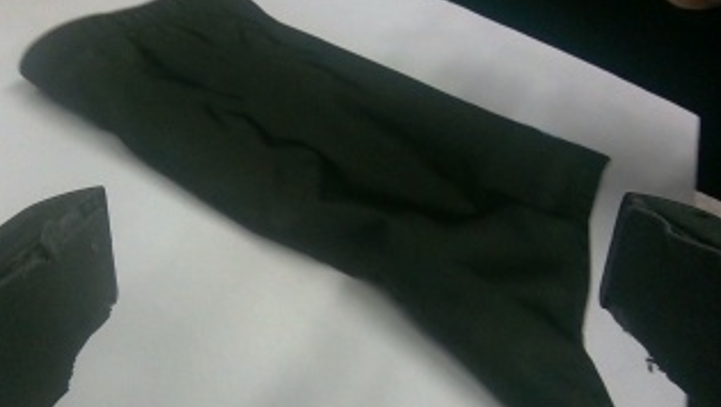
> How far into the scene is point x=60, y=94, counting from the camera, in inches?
10.6
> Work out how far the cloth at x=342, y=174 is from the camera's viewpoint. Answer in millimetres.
290
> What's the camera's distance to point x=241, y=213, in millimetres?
257
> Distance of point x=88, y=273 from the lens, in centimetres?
7.6
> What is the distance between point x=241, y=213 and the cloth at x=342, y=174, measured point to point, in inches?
2.6
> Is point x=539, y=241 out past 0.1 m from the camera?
yep
